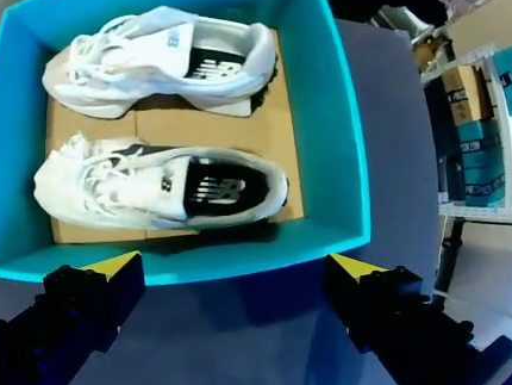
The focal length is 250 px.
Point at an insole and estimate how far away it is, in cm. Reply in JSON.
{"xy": [222, 187], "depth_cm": 21.3}
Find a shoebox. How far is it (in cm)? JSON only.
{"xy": [304, 128], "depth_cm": 30.2}
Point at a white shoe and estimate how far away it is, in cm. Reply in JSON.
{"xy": [166, 50], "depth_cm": 21.3}
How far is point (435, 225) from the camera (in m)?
0.371
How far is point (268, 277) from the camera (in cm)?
31.8
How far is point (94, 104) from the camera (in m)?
0.261
